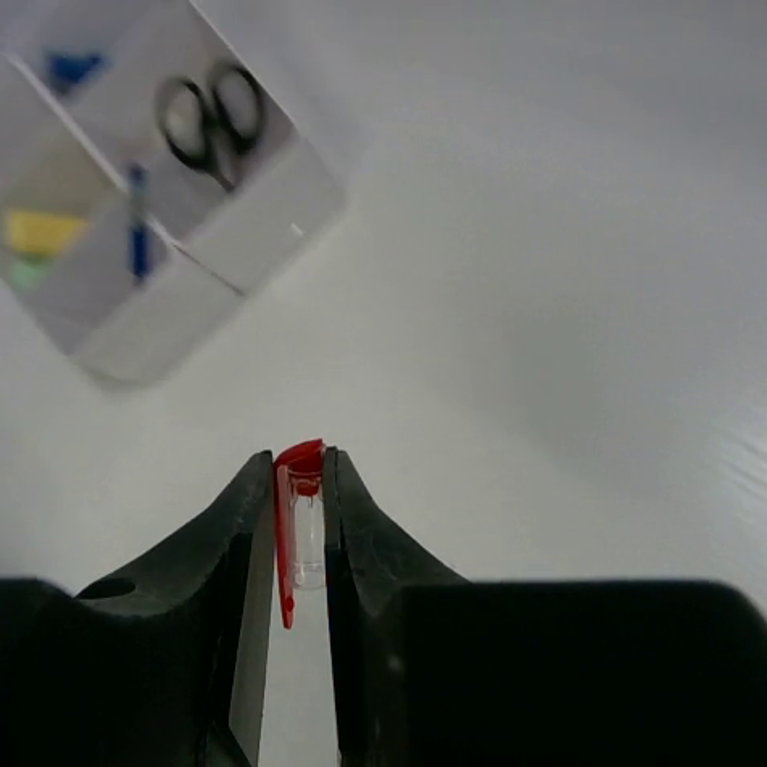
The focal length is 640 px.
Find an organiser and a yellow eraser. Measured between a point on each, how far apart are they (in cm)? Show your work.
Organiser: pixel (274, 202), depth ≈ 35.9 cm
Yellow eraser: pixel (44, 234), depth ≈ 36.4 cm
Difference across the image ≈ 13.4 cm
Depth difference = 36.4 - 35.9 = 0.5 cm
Distance = sqrt(difference across the image^2 + depth difference^2) = sqrt(13.4^2 + 0.5^2) = 13.4 cm
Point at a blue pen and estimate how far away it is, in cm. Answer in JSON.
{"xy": [139, 224], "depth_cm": 34.9}
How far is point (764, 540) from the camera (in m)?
0.26
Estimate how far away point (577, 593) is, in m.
0.03
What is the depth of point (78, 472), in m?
0.43
